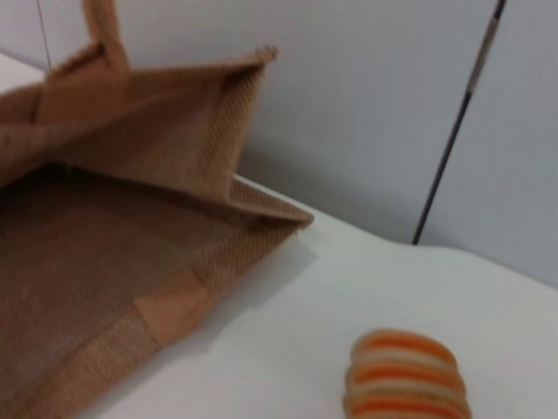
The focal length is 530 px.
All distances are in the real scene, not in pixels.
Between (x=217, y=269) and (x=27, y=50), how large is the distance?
15.05 inches

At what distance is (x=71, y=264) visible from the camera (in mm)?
326

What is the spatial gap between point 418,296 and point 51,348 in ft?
0.713

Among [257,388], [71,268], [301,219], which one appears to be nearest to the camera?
[257,388]

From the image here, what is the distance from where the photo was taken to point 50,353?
0.902 feet

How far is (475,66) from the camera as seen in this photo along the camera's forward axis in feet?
1.010

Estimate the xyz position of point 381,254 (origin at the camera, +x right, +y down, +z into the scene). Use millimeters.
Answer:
(67, 30, 368)

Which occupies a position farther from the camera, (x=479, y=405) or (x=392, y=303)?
(x=392, y=303)

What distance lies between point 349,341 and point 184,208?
0.496 feet

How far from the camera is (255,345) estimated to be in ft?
0.973

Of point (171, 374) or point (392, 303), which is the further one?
point (392, 303)

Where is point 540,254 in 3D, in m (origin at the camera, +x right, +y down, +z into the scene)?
(0.169, 0.029, 0.352)

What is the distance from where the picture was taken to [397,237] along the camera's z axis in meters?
0.404

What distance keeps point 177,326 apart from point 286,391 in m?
0.071

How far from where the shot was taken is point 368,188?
0.395m

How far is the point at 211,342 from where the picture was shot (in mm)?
295

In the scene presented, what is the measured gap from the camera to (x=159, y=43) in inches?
17.23

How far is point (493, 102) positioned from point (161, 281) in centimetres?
22.4

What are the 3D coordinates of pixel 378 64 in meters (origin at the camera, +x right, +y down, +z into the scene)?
(0.060, -0.094, 0.339)

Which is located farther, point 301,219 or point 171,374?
point 301,219

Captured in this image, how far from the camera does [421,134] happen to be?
13.72 inches

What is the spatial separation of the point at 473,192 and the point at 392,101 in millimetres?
81

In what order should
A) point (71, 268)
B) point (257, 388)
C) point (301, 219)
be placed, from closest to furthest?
point (257, 388)
point (71, 268)
point (301, 219)
